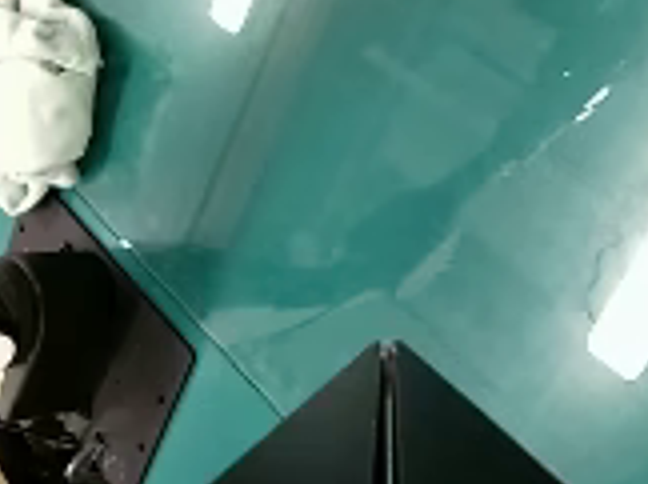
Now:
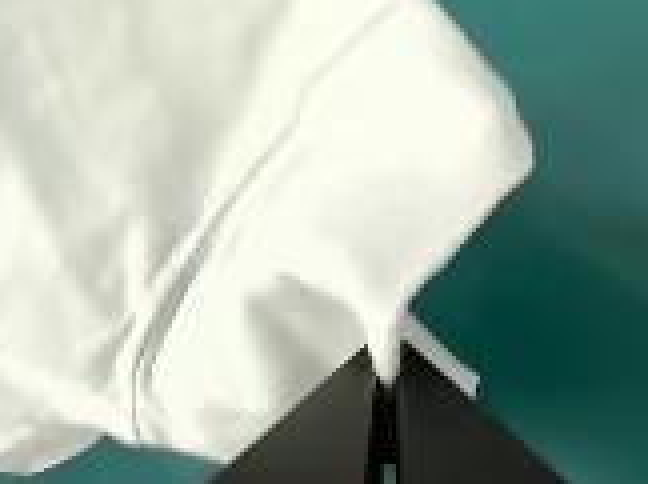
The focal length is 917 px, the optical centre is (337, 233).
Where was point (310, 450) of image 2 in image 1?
on the gripper
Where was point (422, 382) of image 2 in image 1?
on the gripper
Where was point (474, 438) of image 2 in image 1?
on the gripper
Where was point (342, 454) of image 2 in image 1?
on the gripper
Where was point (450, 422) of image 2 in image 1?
on the gripper
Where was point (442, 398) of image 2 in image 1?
on the gripper
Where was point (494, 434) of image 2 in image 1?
on the gripper
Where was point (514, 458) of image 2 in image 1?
on the gripper
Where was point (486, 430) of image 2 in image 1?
on the gripper
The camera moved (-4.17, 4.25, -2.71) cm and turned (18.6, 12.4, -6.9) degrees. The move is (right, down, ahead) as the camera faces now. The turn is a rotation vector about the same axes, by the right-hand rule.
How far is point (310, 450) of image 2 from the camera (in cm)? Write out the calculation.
Match in image 1: it moves with the camera, so can't triangulate
Estimated depth ≈ 12.1 cm
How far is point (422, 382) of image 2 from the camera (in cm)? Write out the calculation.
Match in image 1: it moves with the camera, so can't triangulate
Estimated depth ≈ 14.6 cm
